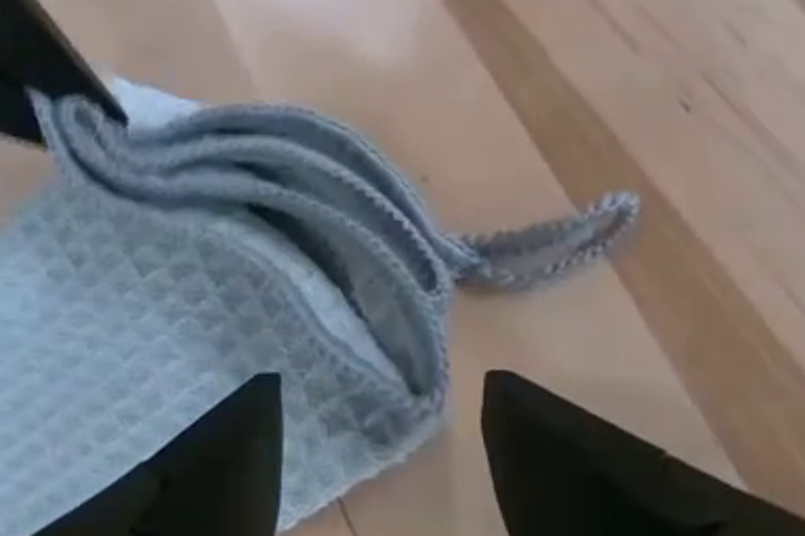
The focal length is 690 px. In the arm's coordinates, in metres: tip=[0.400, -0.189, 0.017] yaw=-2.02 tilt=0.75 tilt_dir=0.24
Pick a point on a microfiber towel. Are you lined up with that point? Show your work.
Microfiber towel: at (228, 251)
Going straight down, the gripper lands at: (435, 406)
Offset right in the picture ~ -0.038 m
Offset up in the picture ~ 0.031 m
Picture right, in the arm's axes = (cos(yaw), sin(yaw)) = (cos(-2.02), sin(-2.02)) = (-0.434, -0.901)
Picture up, in the arm's axes = (-sin(yaw), cos(yaw)) = (0.901, -0.434)
Move = offset right * picture right + offset up * picture up = -0.038 * (-0.434, -0.901) + 0.031 * (0.901, -0.434) = (0.044, 0.021) m
Target = tip + move = (0.400, -0.189) + (0.044, 0.021) = (0.444, -0.168) m
Distance to move = sqrt(0.044**2 + 0.021**2) = 0.049 m
Lined up (within 0.02 m)? 0.049 >= 0.02, so no
